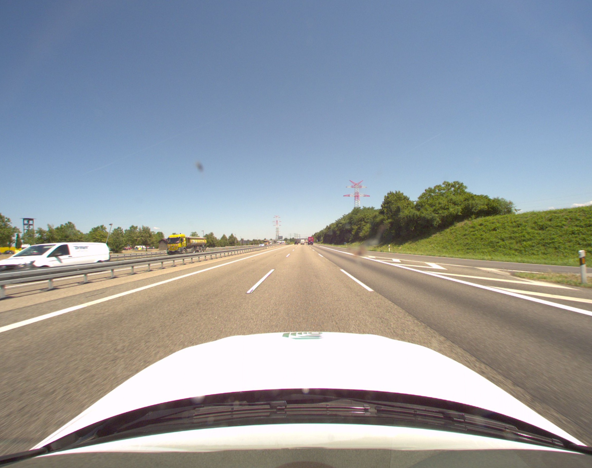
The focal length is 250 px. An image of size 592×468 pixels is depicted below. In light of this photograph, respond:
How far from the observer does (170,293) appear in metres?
7.40

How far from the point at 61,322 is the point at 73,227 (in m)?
91.8

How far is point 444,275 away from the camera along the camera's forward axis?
1061 cm

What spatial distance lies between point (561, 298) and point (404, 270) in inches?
258

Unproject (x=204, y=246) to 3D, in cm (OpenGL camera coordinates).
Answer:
(-1924, -260, -5180)

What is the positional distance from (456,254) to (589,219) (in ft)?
30.6

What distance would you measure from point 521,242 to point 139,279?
28681 millimetres

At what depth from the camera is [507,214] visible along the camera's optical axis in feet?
89.2

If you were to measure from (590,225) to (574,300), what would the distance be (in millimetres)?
19859

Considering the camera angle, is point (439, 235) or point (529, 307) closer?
point (529, 307)

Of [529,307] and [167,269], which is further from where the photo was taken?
[167,269]

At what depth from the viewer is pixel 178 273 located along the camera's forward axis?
12453 mm

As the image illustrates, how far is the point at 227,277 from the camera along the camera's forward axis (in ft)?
35.5

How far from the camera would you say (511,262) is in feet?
57.2

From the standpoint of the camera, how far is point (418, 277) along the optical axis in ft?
33.7

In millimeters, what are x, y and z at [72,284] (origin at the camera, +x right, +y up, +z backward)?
(-8811, -1973, -9799)

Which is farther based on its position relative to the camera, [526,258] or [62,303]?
[526,258]

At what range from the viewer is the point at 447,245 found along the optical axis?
94.1 ft

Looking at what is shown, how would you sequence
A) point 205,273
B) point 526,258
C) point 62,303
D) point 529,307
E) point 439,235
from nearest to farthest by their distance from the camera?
1. point 529,307
2. point 62,303
3. point 205,273
4. point 526,258
5. point 439,235

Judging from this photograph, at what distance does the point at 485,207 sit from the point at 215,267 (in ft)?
108

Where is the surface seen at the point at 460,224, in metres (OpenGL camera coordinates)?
(21.34, 1.12, -31.79)

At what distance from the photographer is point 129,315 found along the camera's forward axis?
5.11 meters

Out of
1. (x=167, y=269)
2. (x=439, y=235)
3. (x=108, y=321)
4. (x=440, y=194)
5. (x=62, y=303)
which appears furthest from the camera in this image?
(x=440, y=194)
